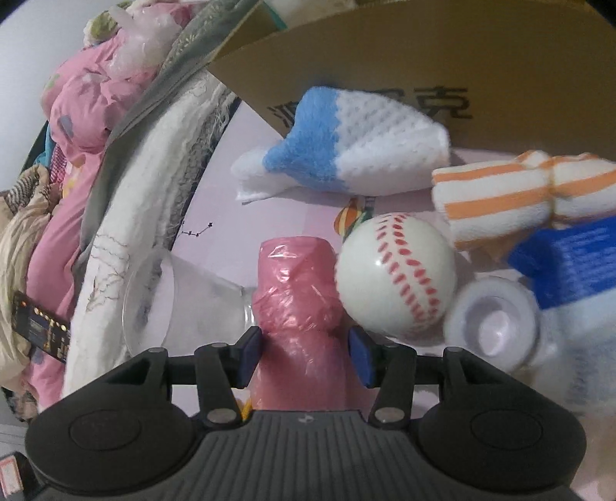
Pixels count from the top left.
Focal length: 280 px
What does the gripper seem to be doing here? Reaching for the pink roll
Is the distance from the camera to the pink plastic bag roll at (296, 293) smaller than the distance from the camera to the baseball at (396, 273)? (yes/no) No.
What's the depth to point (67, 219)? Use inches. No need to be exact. 13 inches.
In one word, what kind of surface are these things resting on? Table
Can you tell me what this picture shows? A black gripper is close to a pink roll on a cluttered pale surface, with a baseball, a clear cup-like container, folded cloths and a cardboard box around it.
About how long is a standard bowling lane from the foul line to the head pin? About 18 metres (60 feet)
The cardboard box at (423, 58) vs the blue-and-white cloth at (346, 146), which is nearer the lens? The cardboard box.
